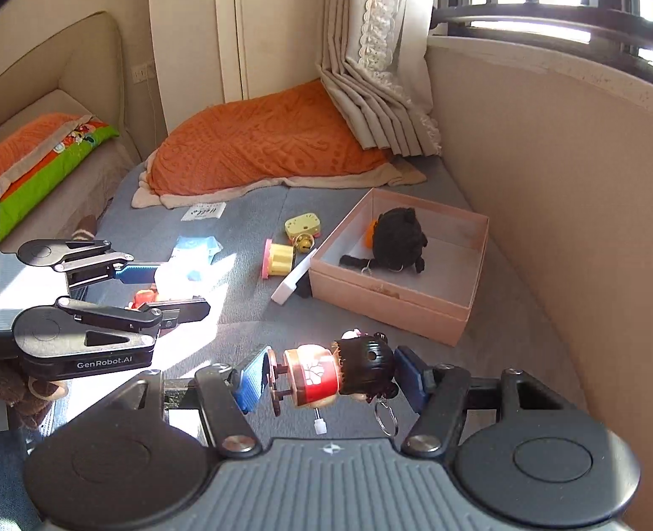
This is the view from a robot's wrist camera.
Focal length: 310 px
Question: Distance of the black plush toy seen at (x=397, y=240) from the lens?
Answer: approx. 42.1 cm

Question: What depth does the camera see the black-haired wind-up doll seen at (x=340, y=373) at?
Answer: approx. 12.0 cm

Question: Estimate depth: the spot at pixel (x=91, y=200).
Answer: approx. 91.8 cm

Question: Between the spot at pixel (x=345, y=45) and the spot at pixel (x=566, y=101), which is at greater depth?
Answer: the spot at pixel (x=345, y=45)

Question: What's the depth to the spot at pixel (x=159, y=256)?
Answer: approx. 51.0 cm

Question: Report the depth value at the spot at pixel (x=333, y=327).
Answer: approx. 38.1 cm

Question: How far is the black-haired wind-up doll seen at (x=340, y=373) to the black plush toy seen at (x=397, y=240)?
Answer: approx. 32.4 cm

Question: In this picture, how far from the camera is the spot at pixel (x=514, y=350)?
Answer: approx. 32.2 cm

